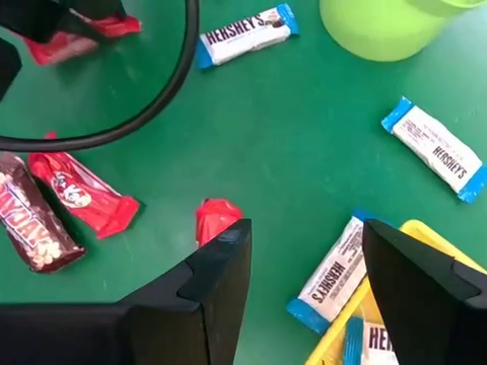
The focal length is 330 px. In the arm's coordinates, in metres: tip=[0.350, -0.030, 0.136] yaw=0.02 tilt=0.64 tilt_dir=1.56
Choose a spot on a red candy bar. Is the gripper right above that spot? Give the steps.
Red candy bar: pixel (107, 209)
Spot straight below the gripper: (295, 258)
Gap right in the picture ≈ -0.133 m
Gap up in the picture ≈ 0.033 m
Picture right, in the arm's axes = (cos(yaw), sin(yaw)) = (cos(0.02), sin(0.02)) = (1.000, 0.020)
Picture up, in the arm's axes = (-sin(yaw), cos(yaw)) = (-0.020, 1.000)
Move = gap right * picture right + gap up * picture up = -0.133 * (1.000, 0.020) + 0.033 * (-0.020, 1.000) = (-0.134, 0.030) m
Target = tip + move = (0.350, -0.030) + (-0.134, 0.030) = (0.216, 0.000) m
Length of the move = sqrt((-0.134)^2 + 0.030^2) = 0.137 m
Lined up (within 0.02 m)? 0.137 >= 0.02, so no
